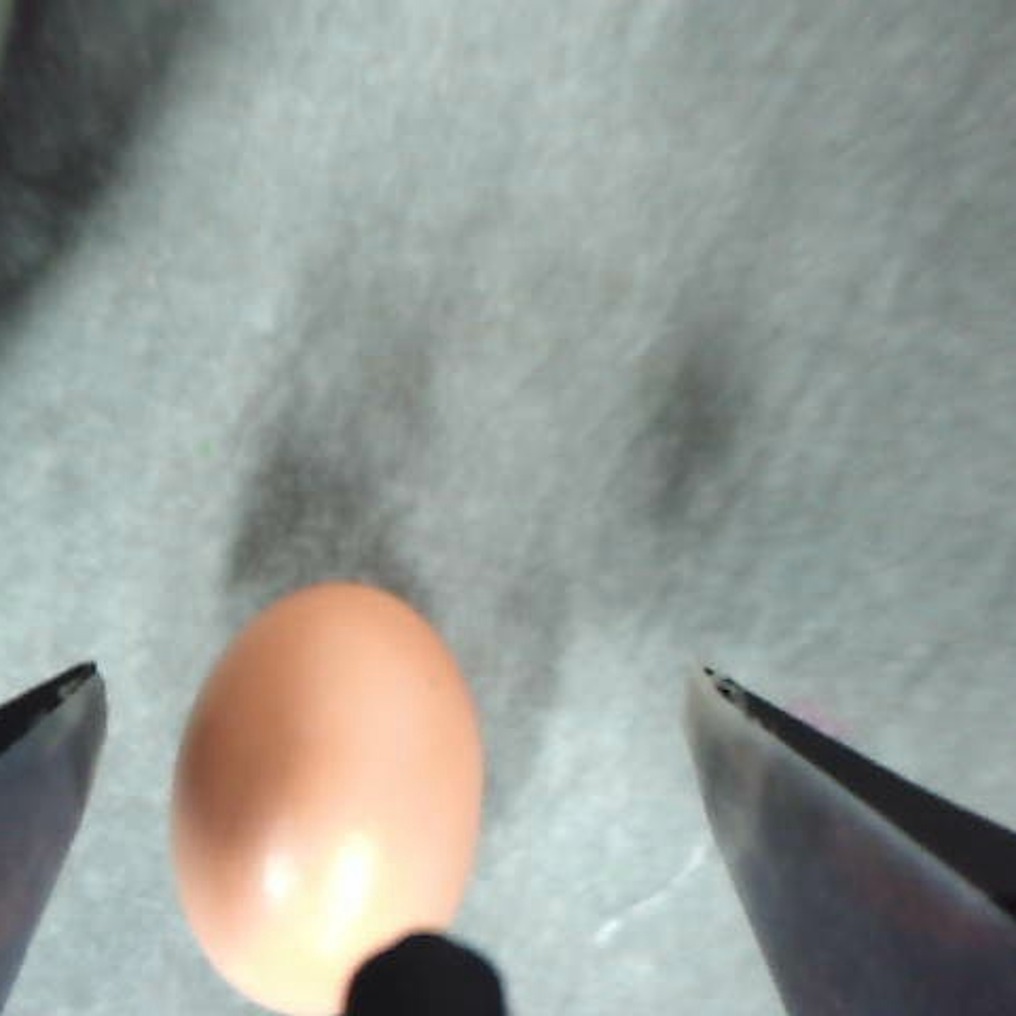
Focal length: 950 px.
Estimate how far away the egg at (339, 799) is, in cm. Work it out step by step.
Actual span: about 4.1 cm
Opposite edges: (172, 799), (481, 799)
Apparent span = 481 - 172 = 309 px
Depth = focal length * actual span / apparent span = 950 * 4.1 / 309 = 12.6 cm
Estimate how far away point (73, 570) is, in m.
0.157
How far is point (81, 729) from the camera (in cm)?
11.9
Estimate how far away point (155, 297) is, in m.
0.153
